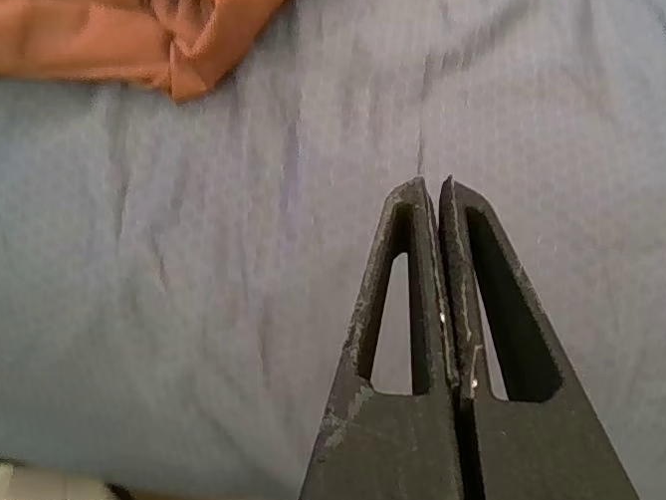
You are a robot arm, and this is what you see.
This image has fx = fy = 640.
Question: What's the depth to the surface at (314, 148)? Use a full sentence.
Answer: From the viewpoint of this photo, the surface at (314, 148) is 24.6 cm away.

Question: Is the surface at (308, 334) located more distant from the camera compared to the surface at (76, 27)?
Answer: No.

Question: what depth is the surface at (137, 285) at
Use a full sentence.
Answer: The surface at (137, 285) lies at roughly 22.7 cm from the camera.

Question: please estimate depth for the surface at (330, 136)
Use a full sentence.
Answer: As far as I can tell, the surface at (330, 136) is 24.8 cm from the camera.

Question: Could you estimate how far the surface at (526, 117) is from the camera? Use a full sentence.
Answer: The picture puts the surface at (526, 117) at a depth of 24.9 cm.

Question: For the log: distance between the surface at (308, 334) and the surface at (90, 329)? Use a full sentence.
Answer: A string stretched from the surface at (308, 334) to the surface at (90, 329) would measure 7.7 cm.

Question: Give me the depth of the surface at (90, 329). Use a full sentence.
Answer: Along the camera's viewing axis, the surface at (90, 329) is 23.0 cm out.

